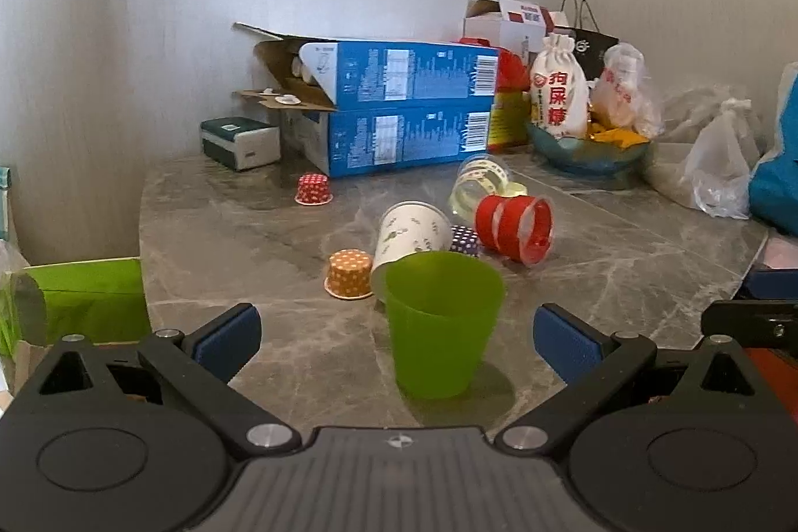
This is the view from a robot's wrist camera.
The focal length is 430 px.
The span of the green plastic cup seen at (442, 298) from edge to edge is 2.5 inches.
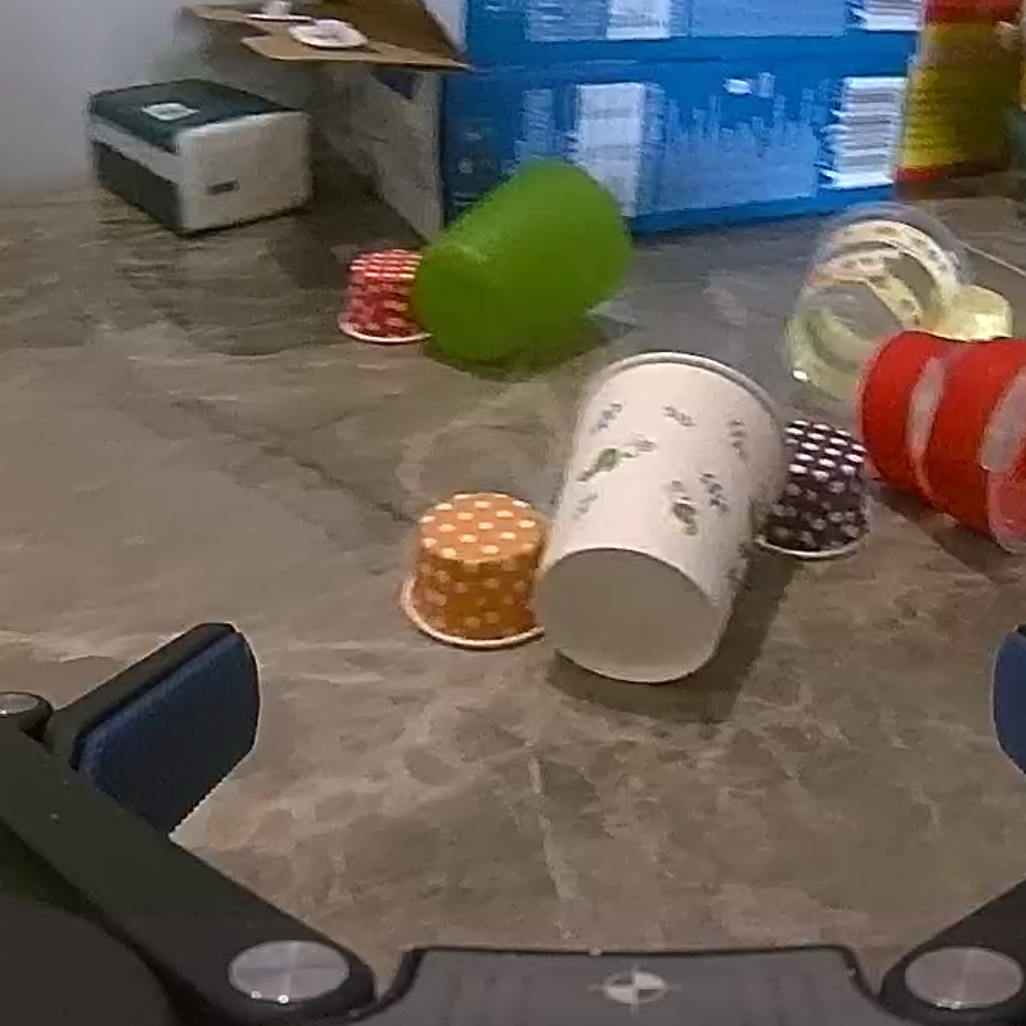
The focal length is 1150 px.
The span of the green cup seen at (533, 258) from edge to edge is 2.7 inches.
